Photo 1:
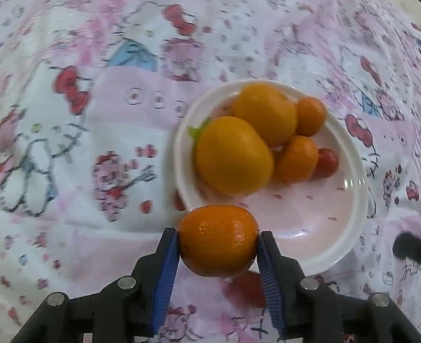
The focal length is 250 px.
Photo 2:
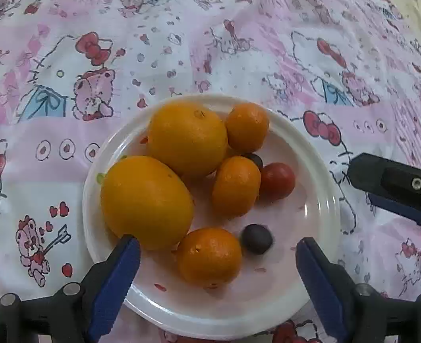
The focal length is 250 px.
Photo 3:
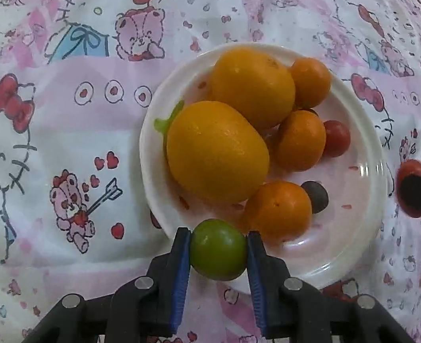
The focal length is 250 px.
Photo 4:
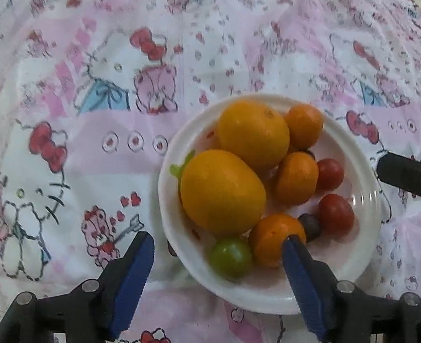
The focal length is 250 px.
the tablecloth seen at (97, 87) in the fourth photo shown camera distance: 21.1cm
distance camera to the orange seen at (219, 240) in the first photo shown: 10.6cm
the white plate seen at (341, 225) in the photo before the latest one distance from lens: 17.3cm
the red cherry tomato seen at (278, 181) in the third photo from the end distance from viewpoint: 18.9cm
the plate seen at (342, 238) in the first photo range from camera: 19.9cm
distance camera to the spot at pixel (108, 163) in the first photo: 18.4cm
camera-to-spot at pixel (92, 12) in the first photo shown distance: 21.8cm
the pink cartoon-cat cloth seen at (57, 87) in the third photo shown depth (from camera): 14.4cm
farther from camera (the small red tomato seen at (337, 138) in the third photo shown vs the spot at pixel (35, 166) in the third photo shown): the small red tomato seen at (337, 138) in the third photo shown
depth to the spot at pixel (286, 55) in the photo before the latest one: 18.9cm
